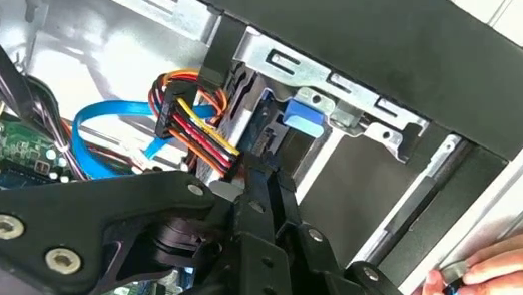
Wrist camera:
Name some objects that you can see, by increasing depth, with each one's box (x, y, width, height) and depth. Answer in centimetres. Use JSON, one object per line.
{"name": "blue flat cable", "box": [71, 100, 145, 79], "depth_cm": 15.4}
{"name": "multicolored power cable", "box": [148, 70, 91, 106], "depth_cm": 16.2}
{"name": "blue flat cable", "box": [143, 137, 28, 23], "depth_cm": 26.3}

